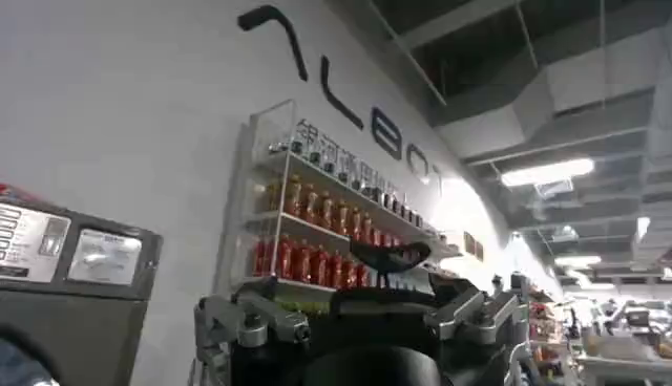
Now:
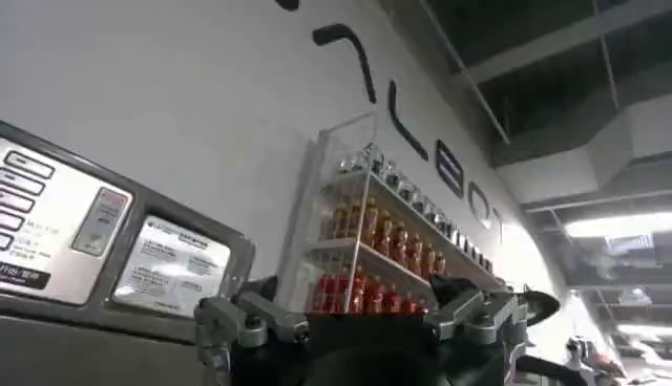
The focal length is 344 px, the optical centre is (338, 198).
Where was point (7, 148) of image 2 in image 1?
out of view
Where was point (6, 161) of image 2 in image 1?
out of view
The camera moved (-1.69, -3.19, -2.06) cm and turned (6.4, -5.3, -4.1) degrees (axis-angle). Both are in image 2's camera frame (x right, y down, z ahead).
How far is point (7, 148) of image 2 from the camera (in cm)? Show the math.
Same point in image 1: out of view, so can't triangulate
Depth by eye ≈ 25.0 cm
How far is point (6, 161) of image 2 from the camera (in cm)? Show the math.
Same point in image 1: out of view, so can't triangulate
Depth by eye ≈ 24.8 cm
